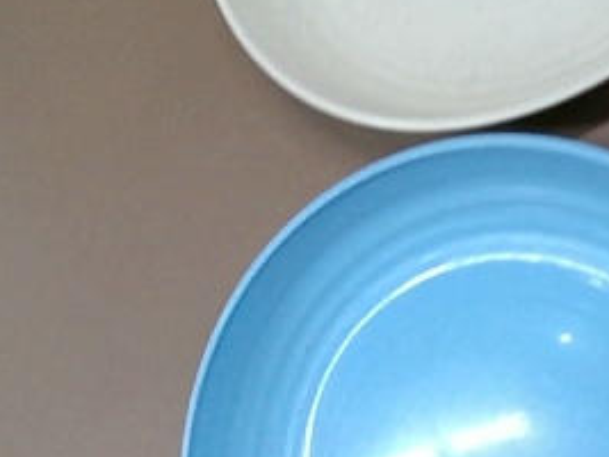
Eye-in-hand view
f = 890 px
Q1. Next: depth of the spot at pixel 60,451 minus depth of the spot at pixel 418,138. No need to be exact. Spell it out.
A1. Seventy-three millimetres.

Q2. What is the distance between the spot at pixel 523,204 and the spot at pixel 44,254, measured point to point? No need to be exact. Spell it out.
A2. Two hundred ten millimetres.

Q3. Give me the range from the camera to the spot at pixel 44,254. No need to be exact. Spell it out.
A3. Three hundred seventy-two millimetres.

